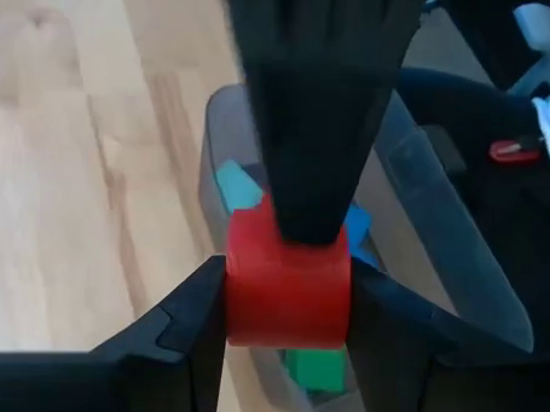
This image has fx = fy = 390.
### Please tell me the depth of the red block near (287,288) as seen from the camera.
~91mm

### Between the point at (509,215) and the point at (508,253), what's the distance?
~67mm

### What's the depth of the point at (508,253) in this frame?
~618mm

